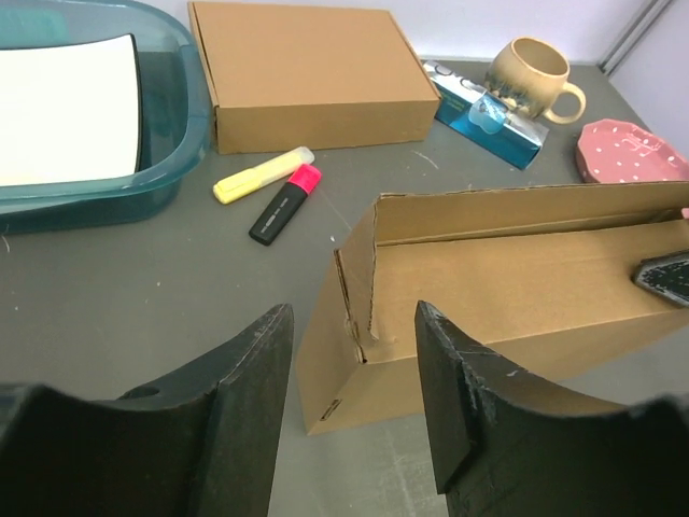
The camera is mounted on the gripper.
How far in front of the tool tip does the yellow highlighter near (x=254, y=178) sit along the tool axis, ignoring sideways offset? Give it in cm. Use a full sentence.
Along the tool axis, the yellow highlighter near (x=254, y=178) sits beyond the tool tip by 26 cm.
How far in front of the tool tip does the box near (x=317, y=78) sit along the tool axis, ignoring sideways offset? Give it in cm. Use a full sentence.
Along the tool axis, the box near (x=317, y=78) sits beyond the tool tip by 37 cm.
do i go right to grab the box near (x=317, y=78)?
No.
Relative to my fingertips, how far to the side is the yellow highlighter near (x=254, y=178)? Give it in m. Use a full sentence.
The left/right displacement of the yellow highlighter near (x=254, y=178) relative to the tool tip is 0.10 m to the left.
